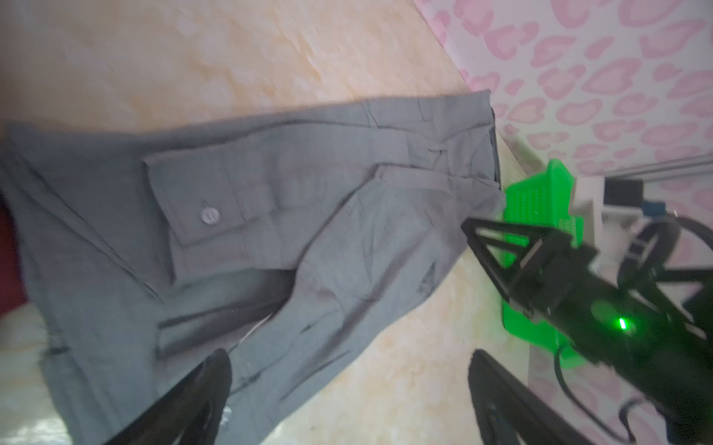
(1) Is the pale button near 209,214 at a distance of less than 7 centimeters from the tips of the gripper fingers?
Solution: no
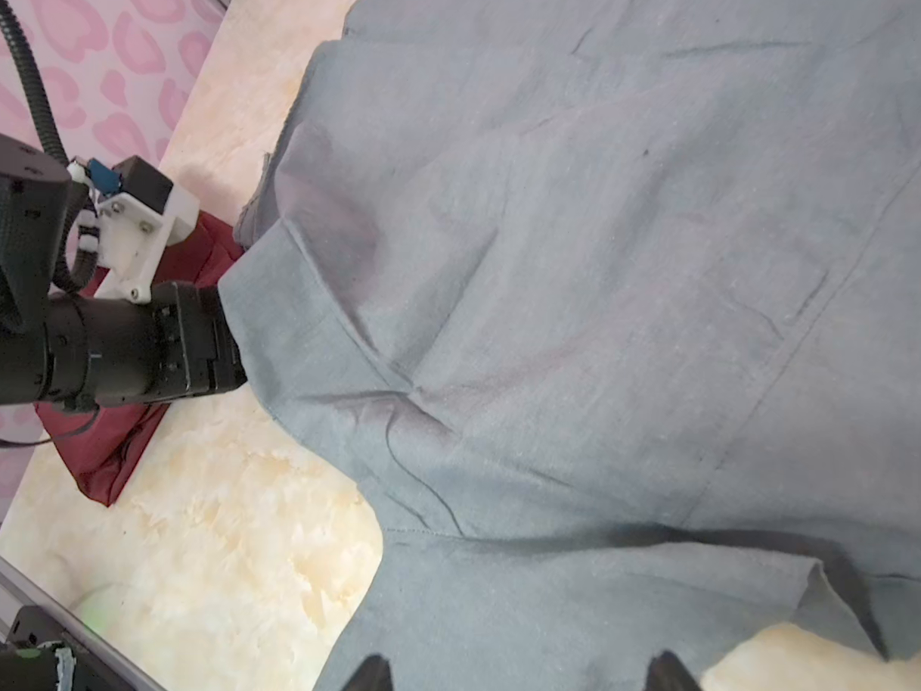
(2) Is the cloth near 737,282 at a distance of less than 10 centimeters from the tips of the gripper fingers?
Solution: no
